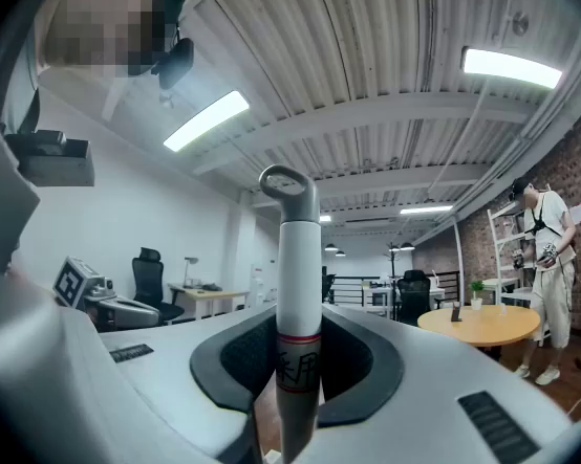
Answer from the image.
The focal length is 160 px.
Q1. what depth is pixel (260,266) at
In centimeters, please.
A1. Roughly 553.4 cm.

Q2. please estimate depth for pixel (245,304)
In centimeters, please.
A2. 329.3 cm, roughly.

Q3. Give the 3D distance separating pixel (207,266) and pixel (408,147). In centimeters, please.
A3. Around 526.9 cm.

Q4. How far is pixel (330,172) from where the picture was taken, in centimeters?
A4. The camera is 353.8 cm from pixel (330,172).

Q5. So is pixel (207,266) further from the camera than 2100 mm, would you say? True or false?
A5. true

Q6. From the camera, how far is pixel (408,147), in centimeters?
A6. Close to 236.6 cm.

